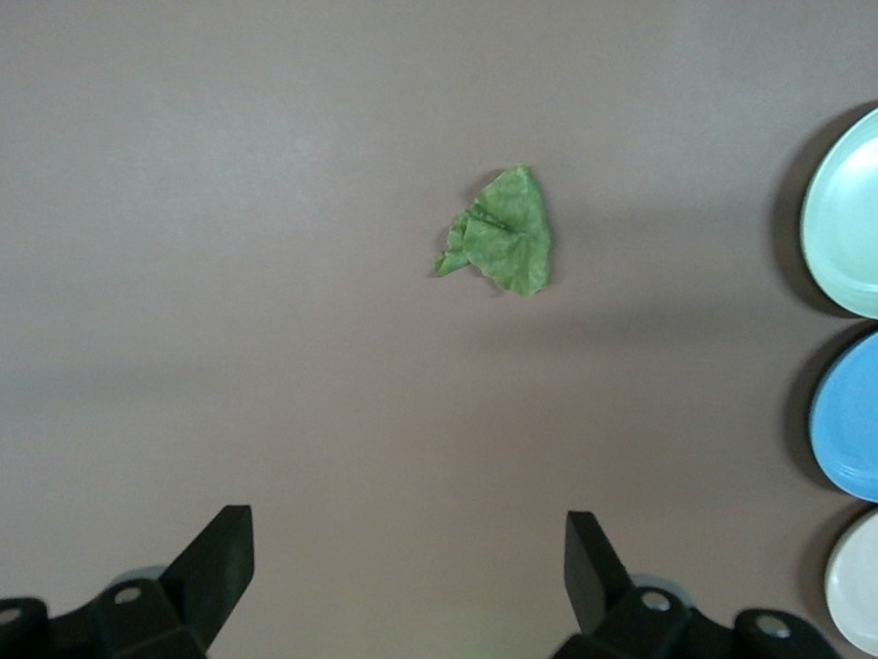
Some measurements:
Looking at the picture, what's the actual width of the pale green lettuce? Reply in plain English. Looks like 3.3 in.
Let me know the depth of the pale green lettuce. Reply in plain English. 18.5 in, roughly.
